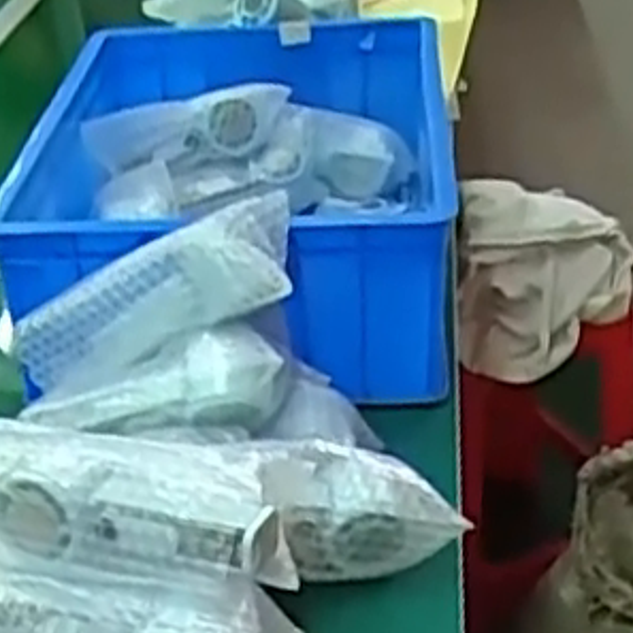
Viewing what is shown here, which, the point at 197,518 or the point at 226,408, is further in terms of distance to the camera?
the point at 226,408

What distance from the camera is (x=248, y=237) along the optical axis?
85.5 cm

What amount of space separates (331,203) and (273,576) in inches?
24.03

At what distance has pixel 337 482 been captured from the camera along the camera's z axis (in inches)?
31.26

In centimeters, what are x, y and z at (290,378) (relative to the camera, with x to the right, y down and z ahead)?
(-1.8, 4.3, 88.2)

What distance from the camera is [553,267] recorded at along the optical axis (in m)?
1.43

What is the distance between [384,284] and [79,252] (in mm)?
222

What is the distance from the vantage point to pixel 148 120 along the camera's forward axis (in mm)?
1206

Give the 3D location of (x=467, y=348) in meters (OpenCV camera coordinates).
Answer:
(0.172, 0.037, 1.476)

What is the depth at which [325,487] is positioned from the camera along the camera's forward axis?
79.2cm

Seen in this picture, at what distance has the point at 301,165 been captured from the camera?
1.23 metres

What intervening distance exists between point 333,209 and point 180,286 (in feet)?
1.37

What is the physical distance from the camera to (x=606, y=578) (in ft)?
4.10

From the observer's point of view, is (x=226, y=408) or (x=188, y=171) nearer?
(x=226, y=408)

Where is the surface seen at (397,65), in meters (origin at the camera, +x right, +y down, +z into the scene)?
(0.075, -0.233, 1.218)

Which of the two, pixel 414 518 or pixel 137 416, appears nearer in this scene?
pixel 414 518

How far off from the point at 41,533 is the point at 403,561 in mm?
240

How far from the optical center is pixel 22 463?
2.204ft

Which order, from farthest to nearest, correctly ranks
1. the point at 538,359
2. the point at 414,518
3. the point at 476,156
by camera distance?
the point at 476,156
the point at 538,359
the point at 414,518

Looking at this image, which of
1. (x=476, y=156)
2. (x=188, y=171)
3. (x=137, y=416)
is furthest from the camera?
(x=476, y=156)

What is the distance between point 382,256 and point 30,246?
0.25 meters

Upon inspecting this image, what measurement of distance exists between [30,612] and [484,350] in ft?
2.91

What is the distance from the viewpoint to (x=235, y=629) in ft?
2.08
